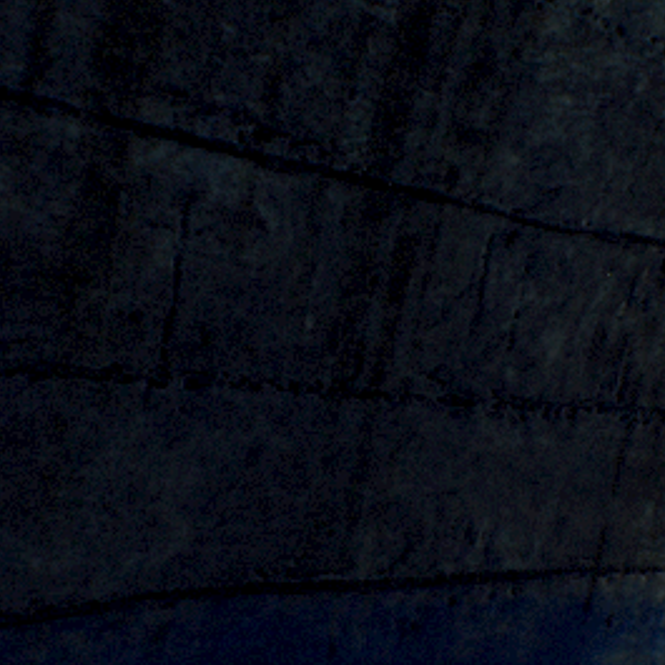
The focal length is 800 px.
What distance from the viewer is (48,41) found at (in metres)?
0.98

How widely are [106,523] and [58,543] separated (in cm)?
7

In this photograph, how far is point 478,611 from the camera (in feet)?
4.93

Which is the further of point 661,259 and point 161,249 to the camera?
point 661,259

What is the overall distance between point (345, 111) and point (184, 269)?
332mm

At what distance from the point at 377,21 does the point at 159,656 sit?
1.00 meters

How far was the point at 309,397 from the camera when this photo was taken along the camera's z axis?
1.28 metres

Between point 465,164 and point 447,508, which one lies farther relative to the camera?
point 447,508

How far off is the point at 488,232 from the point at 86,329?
0.68m

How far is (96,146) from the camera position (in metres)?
1.05

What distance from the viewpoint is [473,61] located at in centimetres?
125

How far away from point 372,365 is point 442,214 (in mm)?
272

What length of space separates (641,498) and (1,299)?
4.19 feet

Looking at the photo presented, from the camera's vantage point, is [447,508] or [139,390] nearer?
[139,390]

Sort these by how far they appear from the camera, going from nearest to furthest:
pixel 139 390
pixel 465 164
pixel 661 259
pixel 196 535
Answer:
pixel 139 390 → pixel 196 535 → pixel 465 164 → pixel 661 259

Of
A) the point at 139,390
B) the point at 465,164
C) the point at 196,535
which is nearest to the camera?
the point at 139,390

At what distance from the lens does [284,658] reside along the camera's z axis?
1.33 m

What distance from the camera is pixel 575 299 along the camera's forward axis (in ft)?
4.85

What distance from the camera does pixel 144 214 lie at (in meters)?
1.10

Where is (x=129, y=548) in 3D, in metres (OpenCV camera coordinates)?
(-0.29, 0.32, 1.17)

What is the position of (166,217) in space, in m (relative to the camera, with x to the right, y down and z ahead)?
(-0.22, -0.15, 1.11)

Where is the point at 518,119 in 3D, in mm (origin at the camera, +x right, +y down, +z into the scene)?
(305, -343, 1318)

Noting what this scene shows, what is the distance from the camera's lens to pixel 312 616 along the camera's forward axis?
4.41 feet
